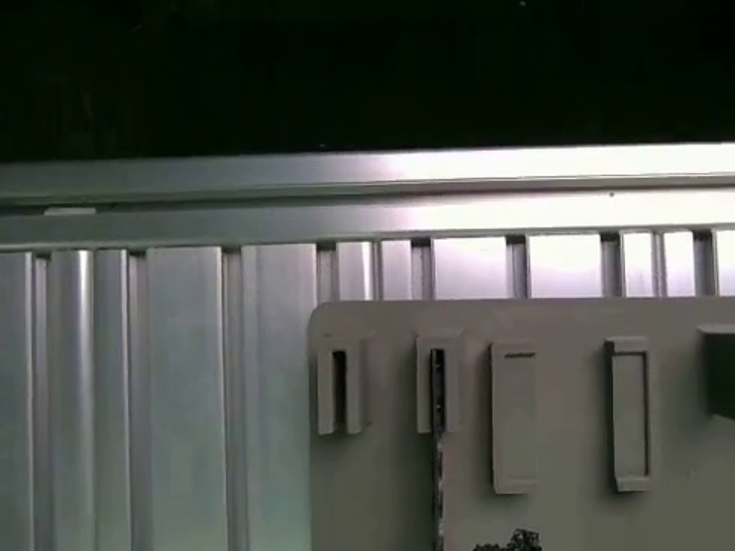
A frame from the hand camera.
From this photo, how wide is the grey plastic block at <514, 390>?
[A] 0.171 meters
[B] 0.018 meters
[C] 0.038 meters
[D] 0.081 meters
[B] 0.018 meters
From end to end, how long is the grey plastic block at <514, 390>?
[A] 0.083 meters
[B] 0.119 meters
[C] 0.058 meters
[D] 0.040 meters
[C] 0.058 meters
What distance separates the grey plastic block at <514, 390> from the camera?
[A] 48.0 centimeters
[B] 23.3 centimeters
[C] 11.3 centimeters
[B] 23.3 centimeters
